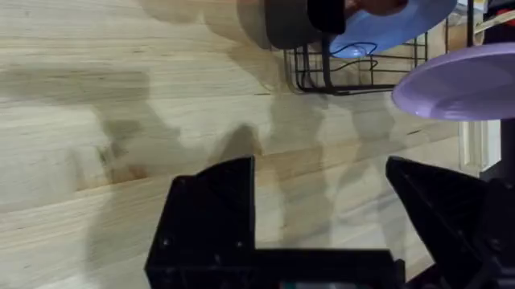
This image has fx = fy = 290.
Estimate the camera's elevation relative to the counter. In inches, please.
14.3 inches
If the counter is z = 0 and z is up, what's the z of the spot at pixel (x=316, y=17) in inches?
4.0 inches
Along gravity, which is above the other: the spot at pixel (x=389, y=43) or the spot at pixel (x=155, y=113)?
the spot at pixel (x=389, y=43)
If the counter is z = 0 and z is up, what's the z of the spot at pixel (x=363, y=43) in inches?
1.8 inches
